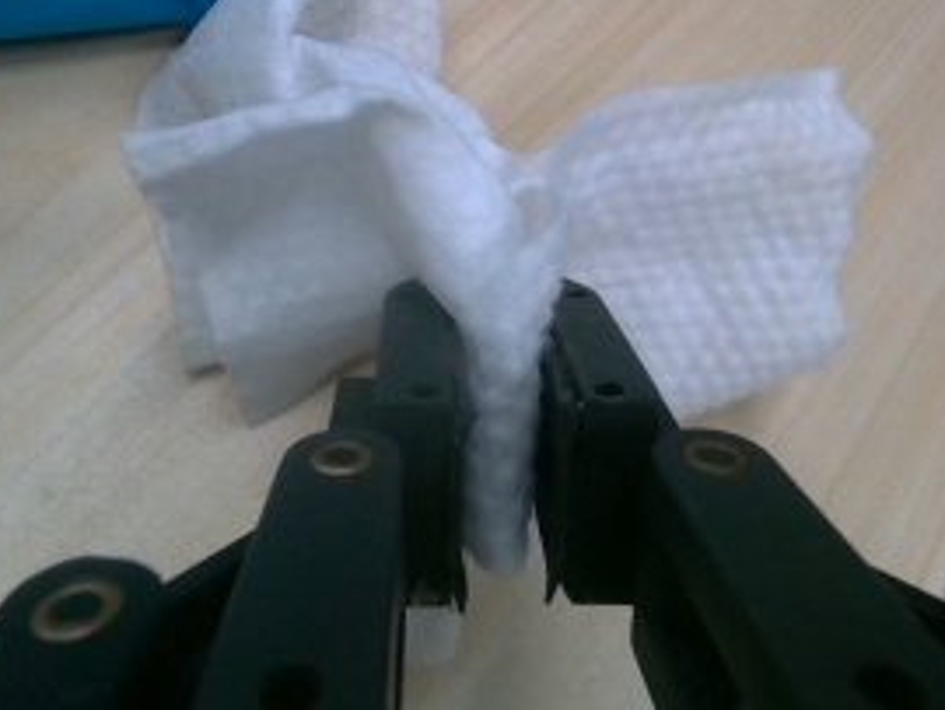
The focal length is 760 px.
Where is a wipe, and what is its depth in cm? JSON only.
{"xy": [334, 183], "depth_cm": 9.1}
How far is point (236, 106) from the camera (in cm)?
9.8
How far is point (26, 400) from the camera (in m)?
0.110
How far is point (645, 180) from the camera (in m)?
0.099
